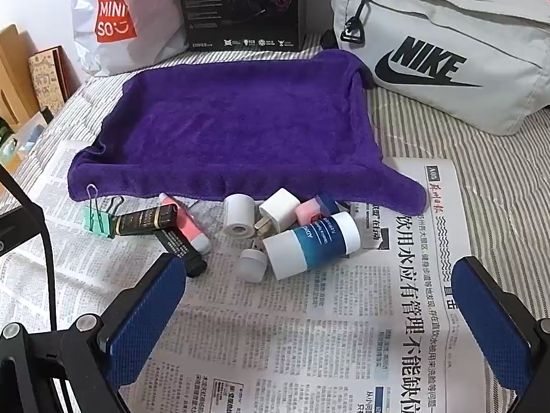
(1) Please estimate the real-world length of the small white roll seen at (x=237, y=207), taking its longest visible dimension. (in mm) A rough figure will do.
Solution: Roughly 41 mm.
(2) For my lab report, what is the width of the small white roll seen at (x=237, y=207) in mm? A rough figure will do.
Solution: Roughly 28 mm.
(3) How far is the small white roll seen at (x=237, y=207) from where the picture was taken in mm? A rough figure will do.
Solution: Roughly 268 mm.
